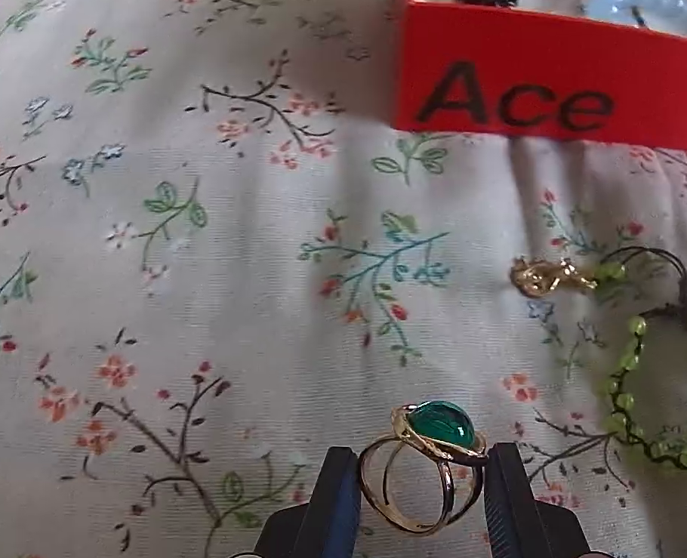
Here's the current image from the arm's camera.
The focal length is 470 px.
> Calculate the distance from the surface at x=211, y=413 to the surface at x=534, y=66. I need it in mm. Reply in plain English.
Roughly 150 mm.
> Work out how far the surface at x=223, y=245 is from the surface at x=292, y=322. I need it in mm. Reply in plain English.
About 35 mm, straight-line.
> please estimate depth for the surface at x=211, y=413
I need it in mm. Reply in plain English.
I'd estimate 150 mm.
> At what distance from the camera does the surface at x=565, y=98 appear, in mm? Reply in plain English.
182 mm from the camera.
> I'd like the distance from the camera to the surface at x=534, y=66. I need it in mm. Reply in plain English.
It's roughly 170 mm from the lens.
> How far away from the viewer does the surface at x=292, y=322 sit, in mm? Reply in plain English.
Around 164 mm.
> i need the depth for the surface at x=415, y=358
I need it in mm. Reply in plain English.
Close to 157 mm.
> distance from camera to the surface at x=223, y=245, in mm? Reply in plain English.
Looks like 175 mm.
